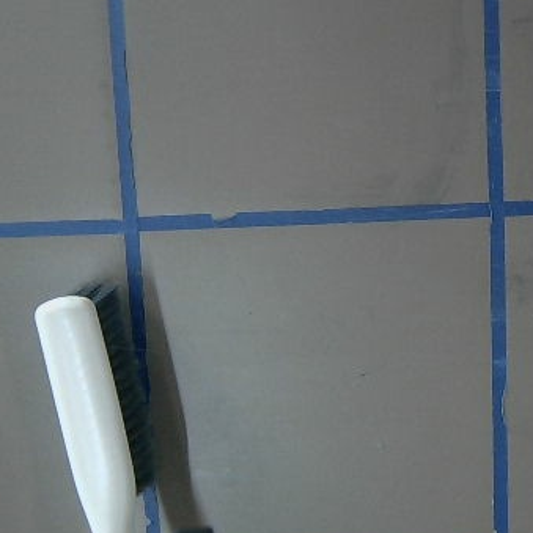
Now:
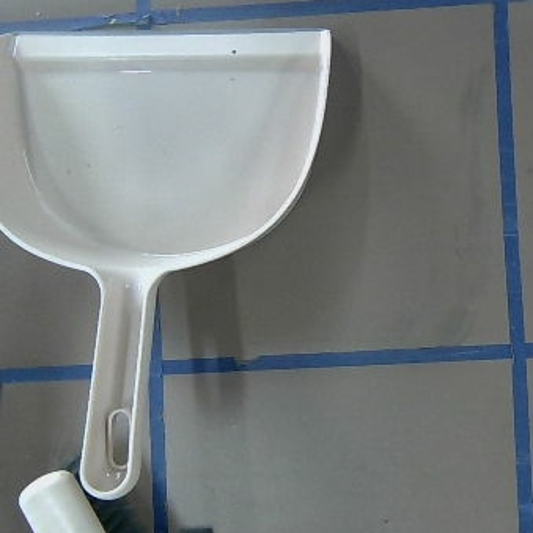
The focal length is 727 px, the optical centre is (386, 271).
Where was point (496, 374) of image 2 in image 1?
[474, 233]
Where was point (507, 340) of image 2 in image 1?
[486, 198]
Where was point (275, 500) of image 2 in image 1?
[256, 355]
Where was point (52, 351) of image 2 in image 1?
[27, 207]
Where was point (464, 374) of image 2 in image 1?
[443, 233]
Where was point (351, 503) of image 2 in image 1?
[330, 358]
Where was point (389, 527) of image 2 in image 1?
[367, 380]
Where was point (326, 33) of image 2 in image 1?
out of view
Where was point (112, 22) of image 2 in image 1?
out of view
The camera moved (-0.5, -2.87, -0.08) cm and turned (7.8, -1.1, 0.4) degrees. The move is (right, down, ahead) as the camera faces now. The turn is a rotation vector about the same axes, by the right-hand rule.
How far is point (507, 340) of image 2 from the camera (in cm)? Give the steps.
Same point in image 1: (486, 198)
Lens distortion: small
Corrected for the turn = (486, 198) rotated by (-7.8, 1.1, -0.4) degrees = (500, 296)
Disparity in y = 296 − 340 = -44 px
Pixels from centre = 296 − 271 = 25 px
Depth = (focal length × move down − pixels from centre × move ahead) / disparity = (727 × (-2.87) − 25 × (-0.08)) / (-44) = (-2086.49 − (-2)) / (-44) = -2084.49 / (-44) = 47.4 cm
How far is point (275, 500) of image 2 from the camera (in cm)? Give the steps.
Same point in image 1: (256, 355)
Lens distortion: small
Corrected for the turn = (256, 355) rotated by (-7.8, 1.1, -0.4) degrees = (268, 458)
Disparity in y = 458 − 500 = -42 px
Pixels from centre = 458 − 271 = 187 px
Depth = (focal length × move down − pixels from centre × move ahead) / disparity = (727 × (-2.87) − 187 × (-0.08)) / (-42) = (-2086.49 − (-14.96)) / (-42) = -2071.53 / (-42) = 49.3 cm
